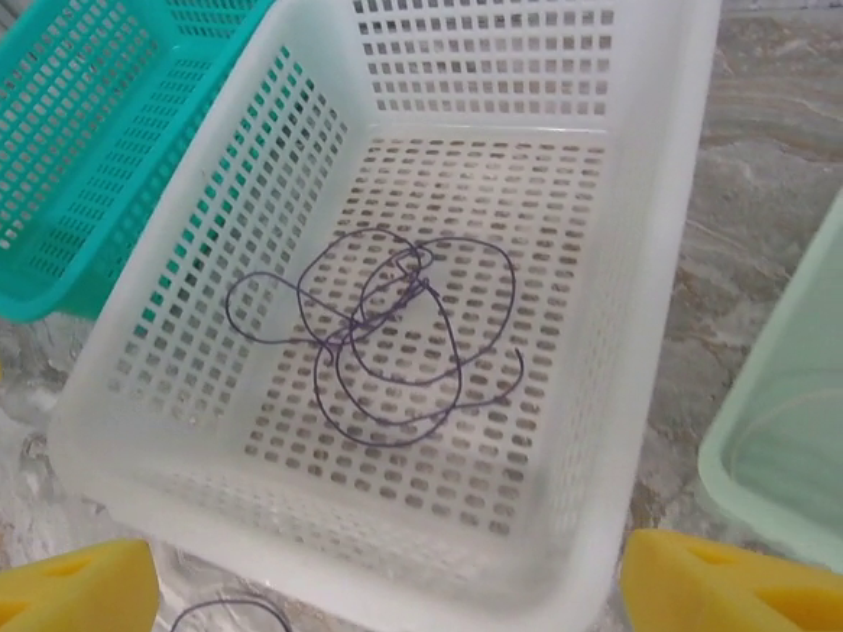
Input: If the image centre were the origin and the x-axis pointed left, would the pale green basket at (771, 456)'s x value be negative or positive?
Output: negative
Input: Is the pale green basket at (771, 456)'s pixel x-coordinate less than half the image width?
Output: no
